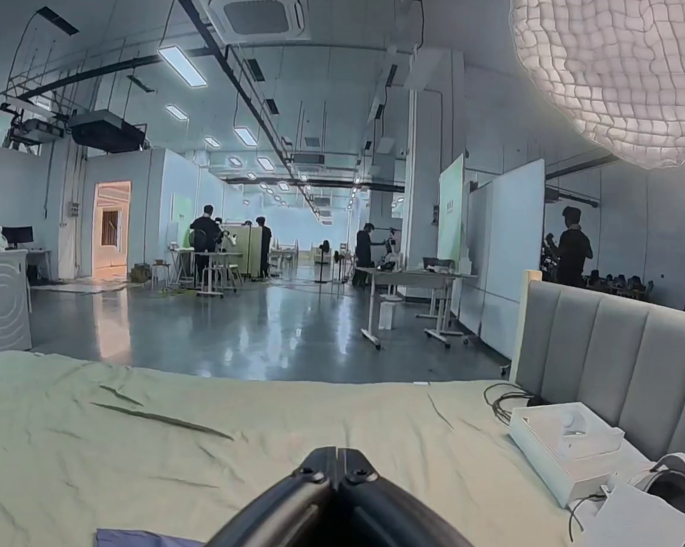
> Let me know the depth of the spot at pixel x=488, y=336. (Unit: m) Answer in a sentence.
From the viewpoint of this photo, the spot at pixel x=488, y=336 is 3.354 meters away.
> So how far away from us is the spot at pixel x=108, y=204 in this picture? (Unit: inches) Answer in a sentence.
The range from the camera to the spot at pixel x=108, y=204 is 261.2 inches.
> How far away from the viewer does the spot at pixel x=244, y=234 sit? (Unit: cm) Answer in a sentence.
From the viewpoint of this photo, the spot at pixel x=244, y=234 is 677.7 centimeters away.
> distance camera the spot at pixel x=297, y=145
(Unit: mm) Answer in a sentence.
The spot at pixel x=297, y=145 has a depth from the camera of 7578 millimeters.
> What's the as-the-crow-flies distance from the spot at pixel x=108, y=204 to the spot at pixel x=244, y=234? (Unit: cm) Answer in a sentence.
The Euclidean distance from the spot at pixel x=108, y=204 to the spot at pixel x=244, y=234 measures 355.5 centimeters.
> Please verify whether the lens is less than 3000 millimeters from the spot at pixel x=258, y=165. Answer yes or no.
no
